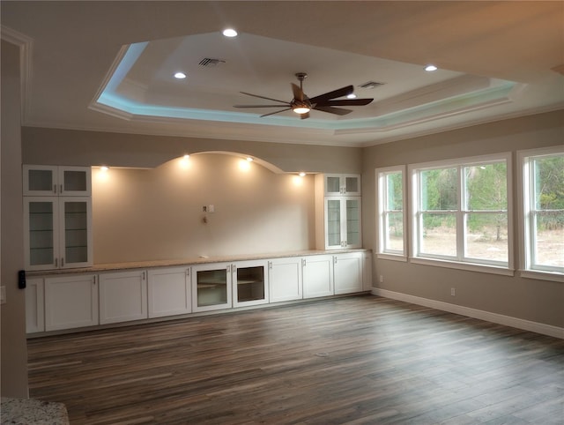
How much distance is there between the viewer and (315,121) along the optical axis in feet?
23.4

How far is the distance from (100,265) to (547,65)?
5.78 meters

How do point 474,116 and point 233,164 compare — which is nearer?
point 474,116

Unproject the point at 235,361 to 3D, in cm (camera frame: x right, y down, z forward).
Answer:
(-48, 157, 466)

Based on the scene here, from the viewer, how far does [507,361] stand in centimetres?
447

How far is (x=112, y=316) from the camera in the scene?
19.7 ft

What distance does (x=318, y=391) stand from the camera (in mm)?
3857

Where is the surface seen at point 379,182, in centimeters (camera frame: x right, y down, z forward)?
(174, -54, 793)

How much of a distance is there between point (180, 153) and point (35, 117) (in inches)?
76.6

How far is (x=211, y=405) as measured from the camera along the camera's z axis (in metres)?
3.63

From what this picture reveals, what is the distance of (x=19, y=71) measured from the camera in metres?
3.10

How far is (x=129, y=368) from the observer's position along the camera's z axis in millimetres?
4539

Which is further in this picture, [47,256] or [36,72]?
[47,256]

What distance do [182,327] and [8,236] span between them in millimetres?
3436

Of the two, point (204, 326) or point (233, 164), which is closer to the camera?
point (204, 326)

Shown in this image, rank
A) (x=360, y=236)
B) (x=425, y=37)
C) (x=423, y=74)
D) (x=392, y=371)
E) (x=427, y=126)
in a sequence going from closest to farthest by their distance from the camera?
(x=425, y=37) → (x=392, y=371) → (x=423, y=74) → (x=427, y=126) → (x=360, y=236)

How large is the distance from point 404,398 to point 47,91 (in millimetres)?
4361

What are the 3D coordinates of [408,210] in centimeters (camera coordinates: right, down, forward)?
(207, -4, 729)

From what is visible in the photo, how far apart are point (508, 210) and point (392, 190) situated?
7.43ft

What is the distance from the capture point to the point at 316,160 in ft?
25.6

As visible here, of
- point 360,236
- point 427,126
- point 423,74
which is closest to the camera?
point 423,74

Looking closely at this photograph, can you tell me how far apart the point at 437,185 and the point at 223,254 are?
11.8 ft

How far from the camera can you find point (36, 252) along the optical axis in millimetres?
5797
